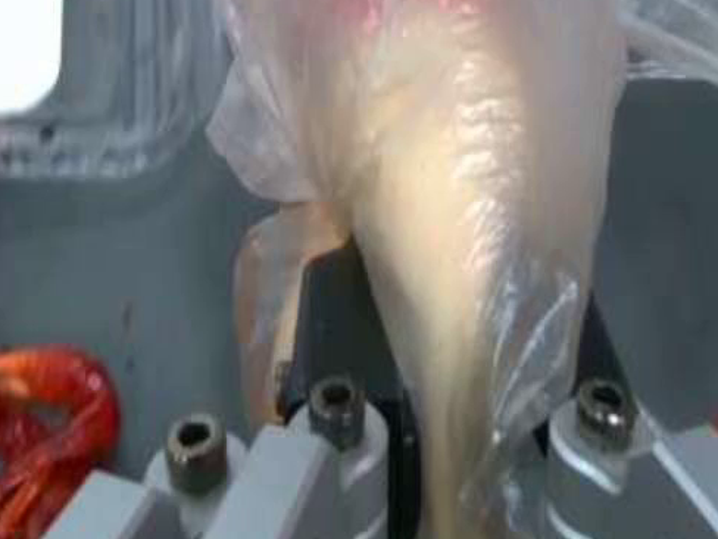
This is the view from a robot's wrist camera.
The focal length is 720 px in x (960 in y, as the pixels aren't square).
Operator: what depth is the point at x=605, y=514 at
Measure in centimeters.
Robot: Around 8.9 cm
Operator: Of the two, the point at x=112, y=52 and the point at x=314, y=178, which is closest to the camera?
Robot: The point at x=314, y=178
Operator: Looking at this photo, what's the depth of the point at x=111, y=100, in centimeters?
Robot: Around 19.6 cm
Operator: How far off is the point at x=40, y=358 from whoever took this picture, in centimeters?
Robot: Around 15.9 cm
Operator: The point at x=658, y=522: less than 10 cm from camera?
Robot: Yes
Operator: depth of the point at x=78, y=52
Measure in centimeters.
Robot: Around 20.5 cm
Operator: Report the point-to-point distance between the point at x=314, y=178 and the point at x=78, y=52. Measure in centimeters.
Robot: Around 11.3 cm
